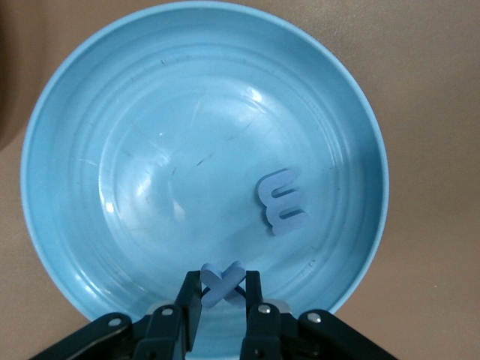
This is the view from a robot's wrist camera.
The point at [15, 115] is 0.00 metres above the table.
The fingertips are 0.03 metres off the table.
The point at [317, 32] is 0.00 metres above the table.
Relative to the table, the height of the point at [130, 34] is 0.02 metres.
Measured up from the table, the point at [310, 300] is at 0.02 metres.
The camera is 0.18 metres above the table.
